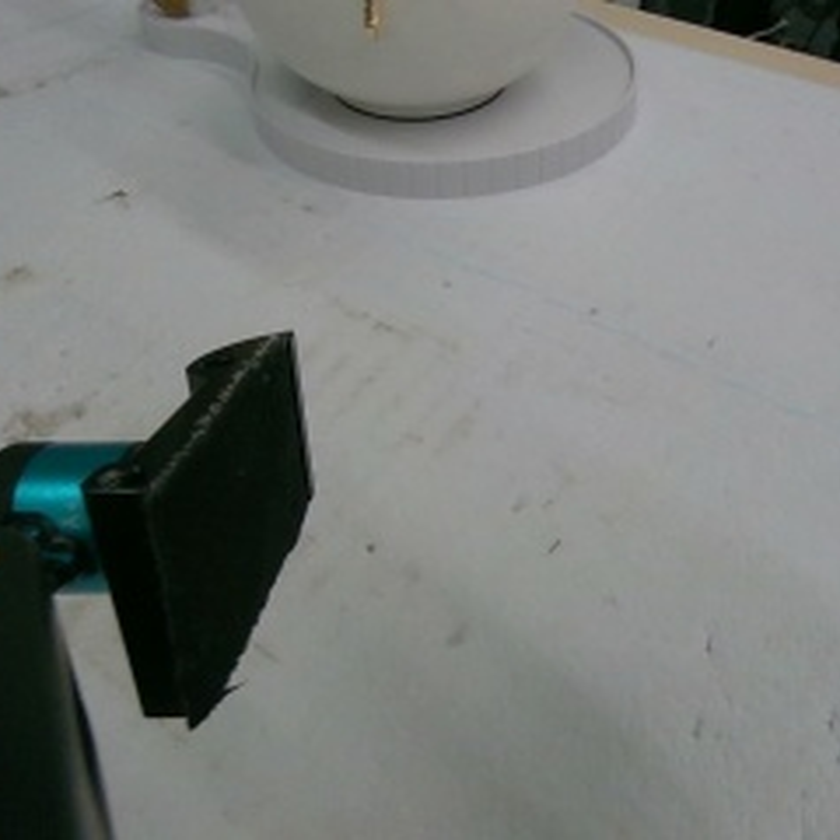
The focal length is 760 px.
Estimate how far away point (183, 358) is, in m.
0.23
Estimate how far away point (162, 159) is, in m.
0.30
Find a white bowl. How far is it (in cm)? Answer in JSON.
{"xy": [414, 61], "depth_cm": 26.2}
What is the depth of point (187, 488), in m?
0.08
